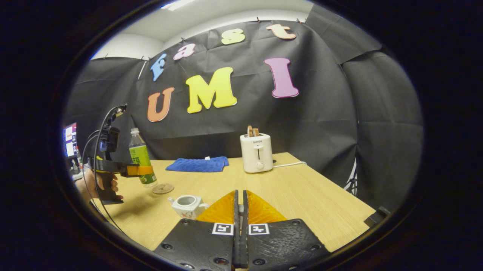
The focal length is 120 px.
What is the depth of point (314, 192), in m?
0.280
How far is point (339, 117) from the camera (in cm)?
56.0
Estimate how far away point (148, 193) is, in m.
0.334
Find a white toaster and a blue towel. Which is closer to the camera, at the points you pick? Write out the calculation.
White toaster: at (255, 144), depth ≈ 49.0 cm
Blue towel: at (213, 165), depth ≈ 64.9 cm
Comparison: 49.0 < 64.9
Closer to the camera: white toaster
